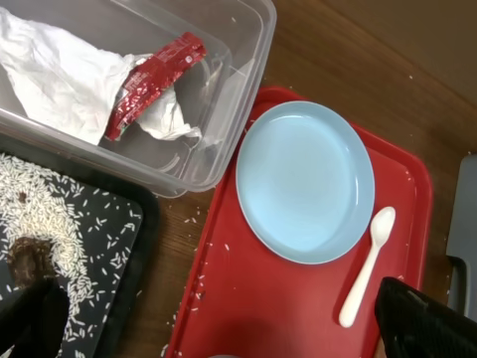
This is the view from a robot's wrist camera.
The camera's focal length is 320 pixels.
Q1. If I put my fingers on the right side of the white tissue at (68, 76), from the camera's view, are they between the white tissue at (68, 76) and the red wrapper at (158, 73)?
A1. Yes.

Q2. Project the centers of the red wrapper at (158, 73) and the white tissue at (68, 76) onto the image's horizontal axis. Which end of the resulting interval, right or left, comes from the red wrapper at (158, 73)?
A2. Right.

